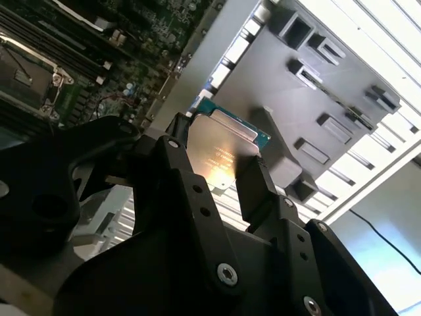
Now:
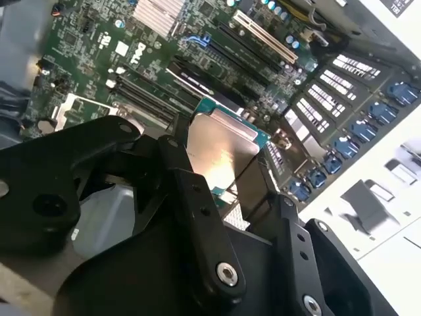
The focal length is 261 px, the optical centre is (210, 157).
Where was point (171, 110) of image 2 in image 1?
[53, 41]
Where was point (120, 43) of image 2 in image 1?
out of view
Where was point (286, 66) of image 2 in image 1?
out of view
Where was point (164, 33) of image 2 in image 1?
out of view
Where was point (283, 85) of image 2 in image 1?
[176, 10]
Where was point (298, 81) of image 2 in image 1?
[193, 5]
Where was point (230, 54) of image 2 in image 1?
out of view
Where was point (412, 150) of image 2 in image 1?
[344, 101]
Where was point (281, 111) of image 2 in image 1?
[181, 45]
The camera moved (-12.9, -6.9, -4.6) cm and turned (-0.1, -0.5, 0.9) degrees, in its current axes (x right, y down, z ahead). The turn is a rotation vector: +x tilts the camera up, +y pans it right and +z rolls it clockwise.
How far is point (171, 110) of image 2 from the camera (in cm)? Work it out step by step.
In image 1: (53, 41)
Lens distortion: small
Without the rotation = (53, 41) rotated by (0.1, 0.5, -0.9) degrees = (54, 44)
Parallax in x = 54 − 171 = -117 px
Pixels from centre = 54 − 210 = -156 px
Depth = (focal length × move right − pixels from centre × move ahead) ÷ parallax = (261 × (-12.9) − (-156) × (-4.6)) ÷ (-117) = (-3366.9 − 717.6) ÷ (-117) = -4084.5 ÷ (-117) = 34.9 cm
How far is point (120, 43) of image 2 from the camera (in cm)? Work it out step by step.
In image 1: out of view, so can't triangulate
Depth ≈ 30.0 cm
